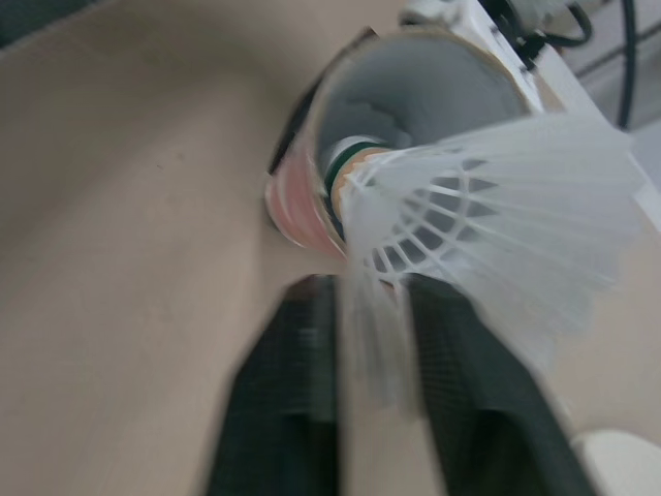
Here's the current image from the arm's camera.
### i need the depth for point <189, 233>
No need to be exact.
I'd estimate 8 inches.

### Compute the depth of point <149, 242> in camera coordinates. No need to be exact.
Approximately 8 inches.

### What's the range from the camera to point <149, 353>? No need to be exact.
Maybe 7 inches.

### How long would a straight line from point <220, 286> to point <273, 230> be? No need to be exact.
2 inches or so.

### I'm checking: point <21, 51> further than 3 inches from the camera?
yes

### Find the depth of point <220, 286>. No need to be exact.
8 inches, roughly.

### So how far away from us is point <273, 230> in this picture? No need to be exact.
The depth is 9 inches.

